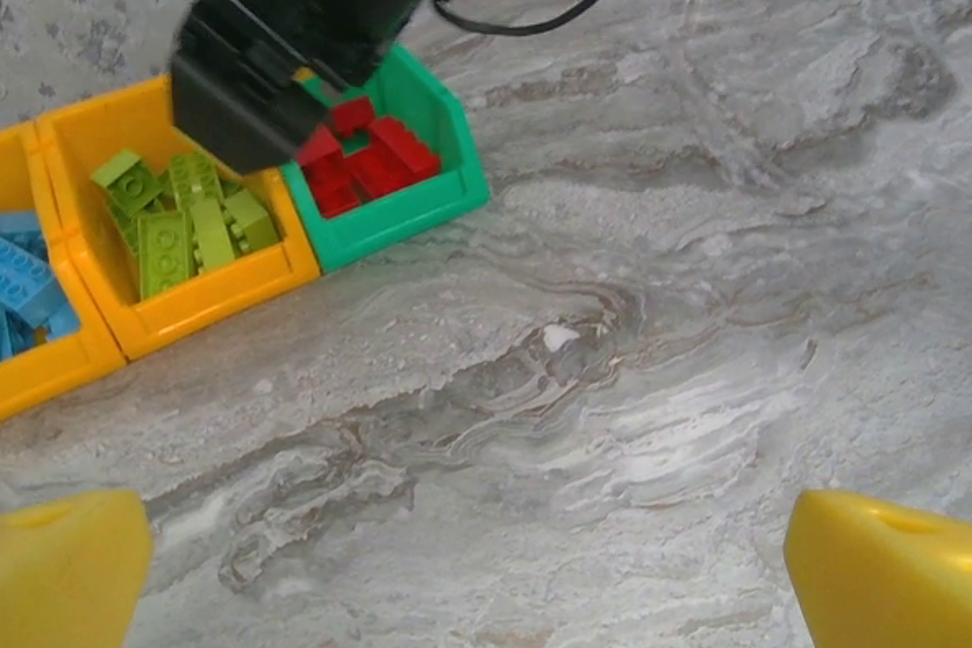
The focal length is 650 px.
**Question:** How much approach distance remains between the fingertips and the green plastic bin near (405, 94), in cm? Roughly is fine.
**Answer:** 40 cm.

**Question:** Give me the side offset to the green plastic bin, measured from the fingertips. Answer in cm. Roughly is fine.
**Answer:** Left by 4 cm.

